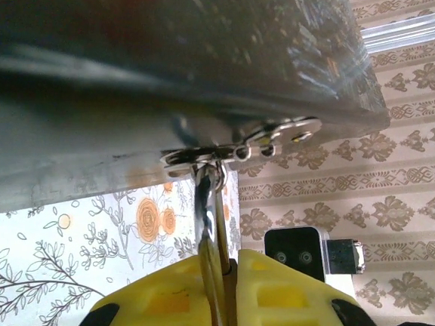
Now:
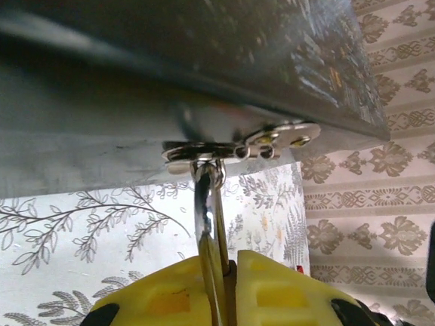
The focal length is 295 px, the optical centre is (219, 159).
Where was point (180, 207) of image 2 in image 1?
[106, 277]
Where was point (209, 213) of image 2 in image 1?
moved
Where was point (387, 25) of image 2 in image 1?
hidden
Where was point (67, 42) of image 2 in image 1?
moved
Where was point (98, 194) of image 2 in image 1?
[10, 271]
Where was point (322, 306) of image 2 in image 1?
on the gripper
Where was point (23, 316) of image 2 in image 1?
out of view
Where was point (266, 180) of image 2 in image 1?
hidden
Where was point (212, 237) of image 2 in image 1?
moved
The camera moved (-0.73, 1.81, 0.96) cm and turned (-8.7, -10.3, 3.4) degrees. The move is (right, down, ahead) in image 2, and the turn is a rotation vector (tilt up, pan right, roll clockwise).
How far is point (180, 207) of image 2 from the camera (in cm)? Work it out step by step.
In image 1: (106, 277)
Lens distortion: small
Corrected for the turn = (106, 277) rotated by (8.7, 10.3, -3.4) degrees = (172, 228)
Parallax in y = 228 − 207 = 21 px
Pixels from centre = 228 − 159 = 69 px
Depth = (focal length × move down − pixels from centre × move ahead) / parallax = (295 × 1.81 − 69 × 0.96) / 21 = (533.95 − 66.24) / 21 = 467.71 / 21 = 22.3 cm
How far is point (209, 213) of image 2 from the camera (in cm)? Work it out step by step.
In image 1: it moved, so can't triangulate
Depth by eye ≈ 7.3 cm
